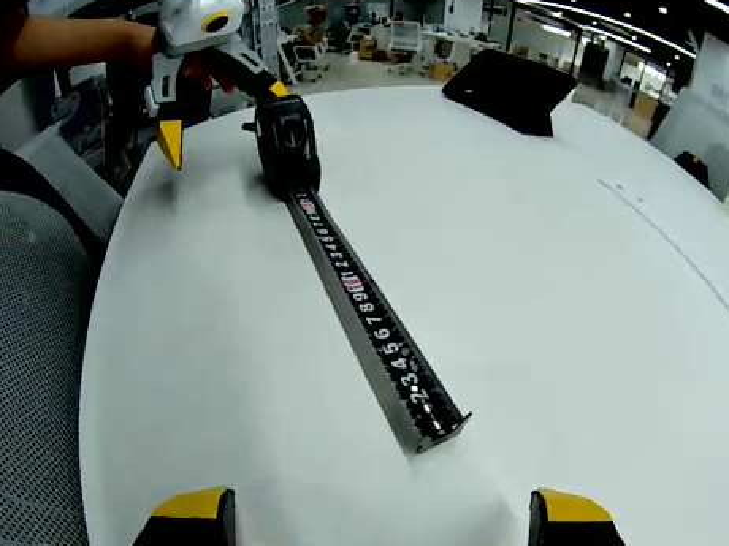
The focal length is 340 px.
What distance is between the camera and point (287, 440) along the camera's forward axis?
0.463ft

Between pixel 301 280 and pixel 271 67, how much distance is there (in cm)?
91.7

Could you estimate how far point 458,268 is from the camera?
0.23 metres

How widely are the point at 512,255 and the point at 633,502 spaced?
192 millimetres

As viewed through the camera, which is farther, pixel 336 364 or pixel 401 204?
pixel 401 204

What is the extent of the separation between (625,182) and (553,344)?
38.8 centimetres

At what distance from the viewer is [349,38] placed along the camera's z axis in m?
4.16

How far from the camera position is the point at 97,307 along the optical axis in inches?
7.96

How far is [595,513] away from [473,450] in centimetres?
7.4

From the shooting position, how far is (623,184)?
0.38 metres

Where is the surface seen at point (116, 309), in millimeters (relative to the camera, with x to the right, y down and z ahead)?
(-185, 18, 200)

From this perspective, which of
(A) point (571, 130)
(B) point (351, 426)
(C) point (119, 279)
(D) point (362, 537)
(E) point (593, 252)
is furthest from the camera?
(A) point (571, 130)

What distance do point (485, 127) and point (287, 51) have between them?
3.68m

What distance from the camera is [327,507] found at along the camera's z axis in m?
0.12

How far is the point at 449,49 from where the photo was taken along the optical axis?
352.8 centimetres

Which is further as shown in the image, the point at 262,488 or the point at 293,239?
the point at 293,239

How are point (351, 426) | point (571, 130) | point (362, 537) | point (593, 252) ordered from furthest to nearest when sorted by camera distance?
1. point (571, 130)
2. point (593, 252)
3. point (351, 426)
4. point (362, 537)

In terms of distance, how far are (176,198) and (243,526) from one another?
306 millimetres

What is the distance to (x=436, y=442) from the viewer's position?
13.3cm

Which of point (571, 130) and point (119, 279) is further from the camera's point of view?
point (571, 130)

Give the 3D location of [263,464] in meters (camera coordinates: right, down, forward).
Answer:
(-0.048, 0.087, 0.132)

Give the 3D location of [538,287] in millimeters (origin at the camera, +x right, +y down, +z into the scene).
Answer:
(122, 7, 215)

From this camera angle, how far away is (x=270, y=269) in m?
0.22
